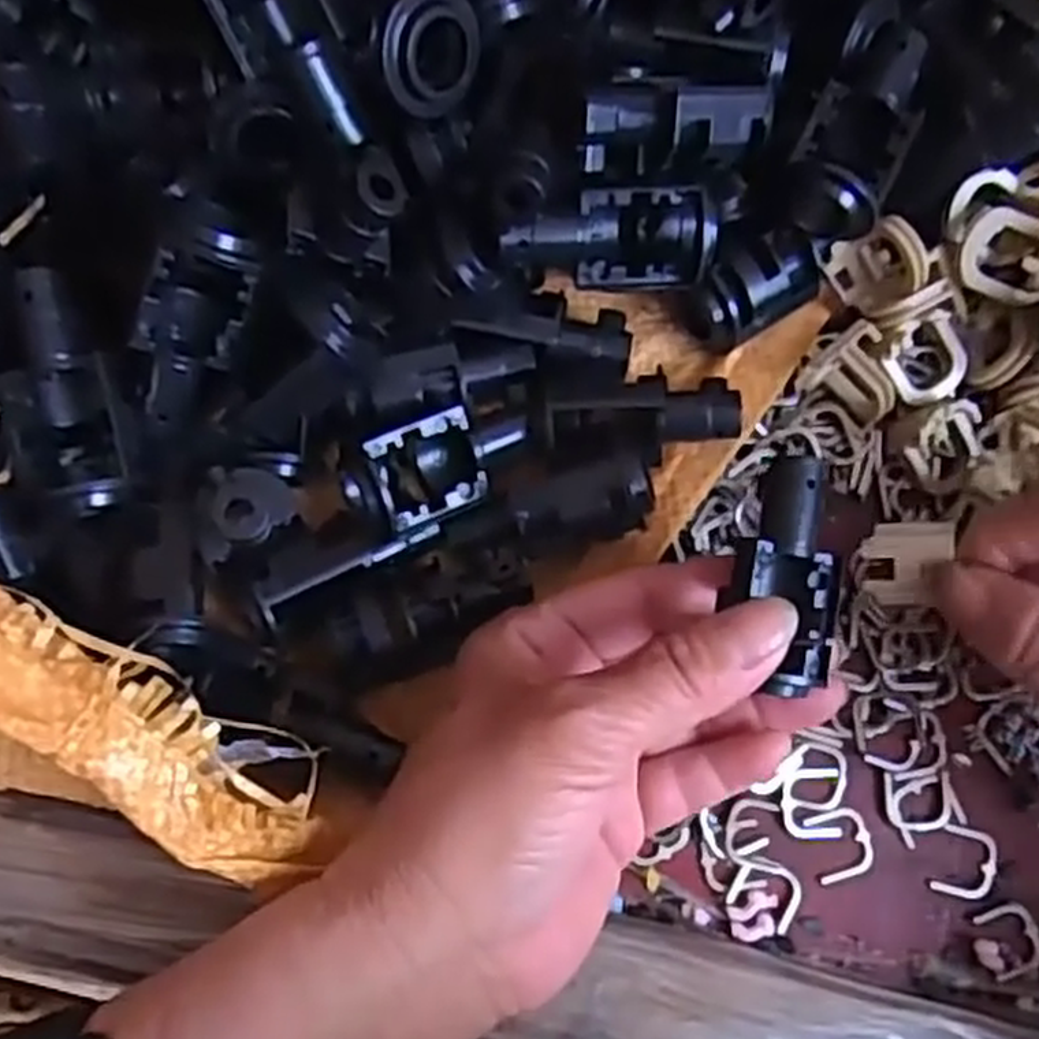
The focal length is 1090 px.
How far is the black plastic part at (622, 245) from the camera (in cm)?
27.0
